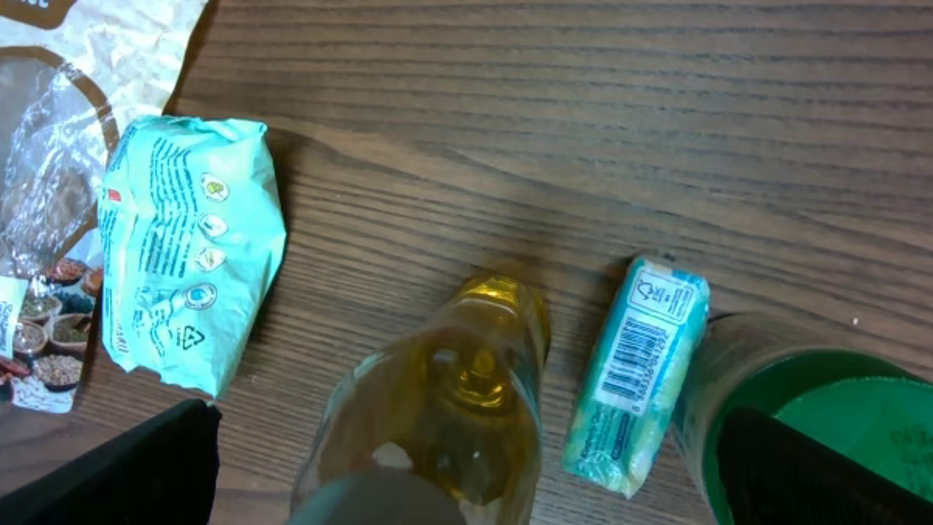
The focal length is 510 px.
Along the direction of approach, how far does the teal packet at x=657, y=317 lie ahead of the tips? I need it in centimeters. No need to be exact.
6 centimeters.
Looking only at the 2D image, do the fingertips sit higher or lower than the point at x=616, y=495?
Higher.
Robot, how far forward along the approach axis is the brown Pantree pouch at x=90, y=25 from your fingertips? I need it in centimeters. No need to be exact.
16 centimeters.
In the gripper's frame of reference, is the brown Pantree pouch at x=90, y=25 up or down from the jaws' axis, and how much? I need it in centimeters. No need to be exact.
Up: 7 centimeters.
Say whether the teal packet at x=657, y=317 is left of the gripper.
Nope.
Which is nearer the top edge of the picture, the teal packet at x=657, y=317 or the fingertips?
The teal packet at x=657, y=317.
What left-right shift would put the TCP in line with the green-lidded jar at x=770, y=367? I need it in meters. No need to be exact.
Right: 0.08 meters.
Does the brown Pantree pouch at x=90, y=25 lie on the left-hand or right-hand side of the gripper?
Left.
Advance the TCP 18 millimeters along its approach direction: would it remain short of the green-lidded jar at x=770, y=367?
Yep.
